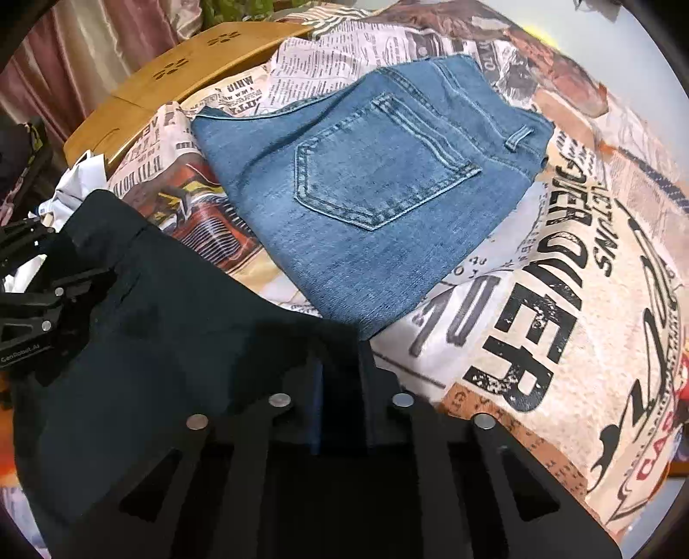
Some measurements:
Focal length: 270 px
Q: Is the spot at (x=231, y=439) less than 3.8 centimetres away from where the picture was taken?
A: no
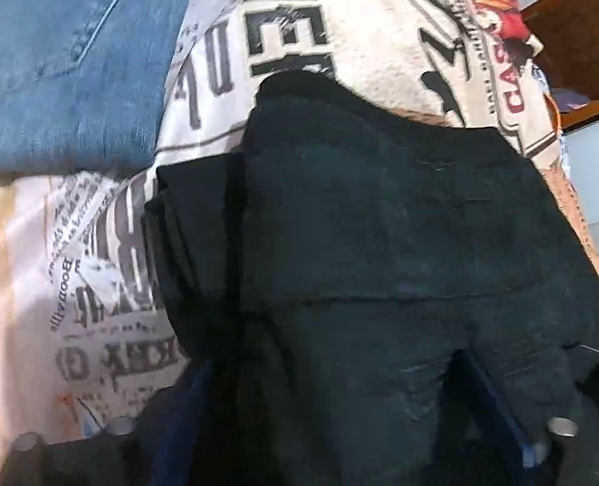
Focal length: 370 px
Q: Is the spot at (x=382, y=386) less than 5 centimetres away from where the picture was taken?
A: no
